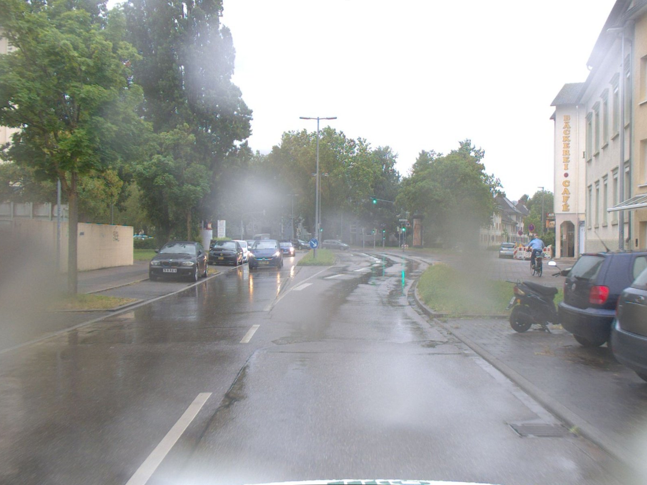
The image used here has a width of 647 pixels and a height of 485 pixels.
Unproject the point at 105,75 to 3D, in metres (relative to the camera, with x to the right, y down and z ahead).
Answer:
(-5.48, -4.01, 16.60)

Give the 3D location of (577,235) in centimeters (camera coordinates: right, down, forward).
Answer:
(2086, -55, 5299)

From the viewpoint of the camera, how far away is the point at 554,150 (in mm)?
59639

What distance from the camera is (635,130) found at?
22213 mm

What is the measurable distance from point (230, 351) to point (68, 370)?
7837 millimetres

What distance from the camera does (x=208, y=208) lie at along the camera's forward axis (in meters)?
60.0

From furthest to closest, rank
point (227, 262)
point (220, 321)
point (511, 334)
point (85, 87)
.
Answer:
point (227, 262) > point (85, 87) > point (220, 321) > point (511, 334)

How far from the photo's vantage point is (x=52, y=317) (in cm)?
1307

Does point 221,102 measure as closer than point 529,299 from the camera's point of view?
No

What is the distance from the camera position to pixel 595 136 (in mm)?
32028

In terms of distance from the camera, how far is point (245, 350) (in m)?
9.12

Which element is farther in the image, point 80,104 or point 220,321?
point 80,104

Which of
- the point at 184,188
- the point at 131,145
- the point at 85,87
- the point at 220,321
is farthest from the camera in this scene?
the point at 184,188

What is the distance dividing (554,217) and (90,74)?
4518 centimetres

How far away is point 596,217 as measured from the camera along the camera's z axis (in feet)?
105

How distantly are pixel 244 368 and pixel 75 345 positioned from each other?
29.3ft

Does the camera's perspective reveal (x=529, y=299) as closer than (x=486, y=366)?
No

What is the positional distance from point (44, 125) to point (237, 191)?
4474 cm

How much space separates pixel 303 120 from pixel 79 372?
27481 millimetres

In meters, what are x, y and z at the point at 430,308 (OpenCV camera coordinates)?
(2.36, 1.38, 14.25)

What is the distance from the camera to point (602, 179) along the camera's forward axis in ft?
98.1

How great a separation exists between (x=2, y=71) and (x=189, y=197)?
15.4m

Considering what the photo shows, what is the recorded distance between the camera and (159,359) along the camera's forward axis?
28.4ft
